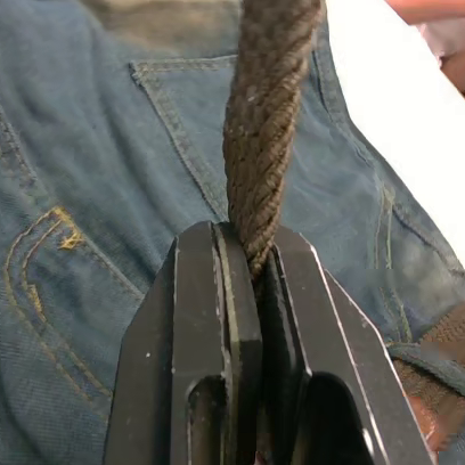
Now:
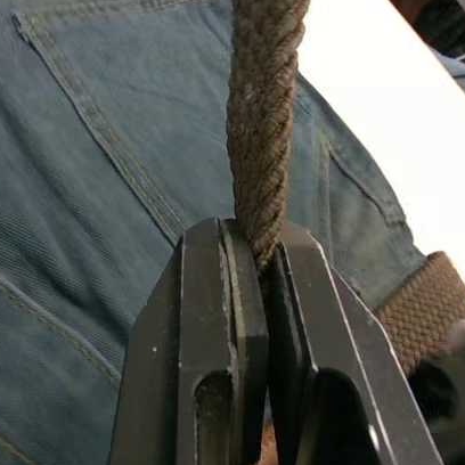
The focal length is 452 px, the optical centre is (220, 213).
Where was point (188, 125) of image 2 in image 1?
hidden
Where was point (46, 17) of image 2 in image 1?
[154, 67]
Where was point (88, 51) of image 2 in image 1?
[184, 96]
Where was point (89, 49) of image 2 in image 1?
[185, 95]
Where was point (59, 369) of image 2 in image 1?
hidden
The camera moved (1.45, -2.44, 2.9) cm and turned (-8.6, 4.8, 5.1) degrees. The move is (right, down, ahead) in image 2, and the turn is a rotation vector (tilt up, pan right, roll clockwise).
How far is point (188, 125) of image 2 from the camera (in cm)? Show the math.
Match in image 1: hidden, so can't triangulate
Depth by eye: about 23.3 cm
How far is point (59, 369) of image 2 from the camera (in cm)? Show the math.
Match in image 1: hidden, so can't triangulate
Depth by eye: about 15.0 cm
